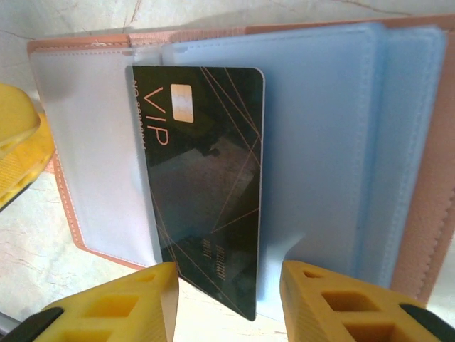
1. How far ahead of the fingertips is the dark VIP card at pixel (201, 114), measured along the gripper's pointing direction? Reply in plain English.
Depth-wise, along the approach, the dark VIP card at pixel (201, 114) lies in front of the fingers by 1.2 cm.
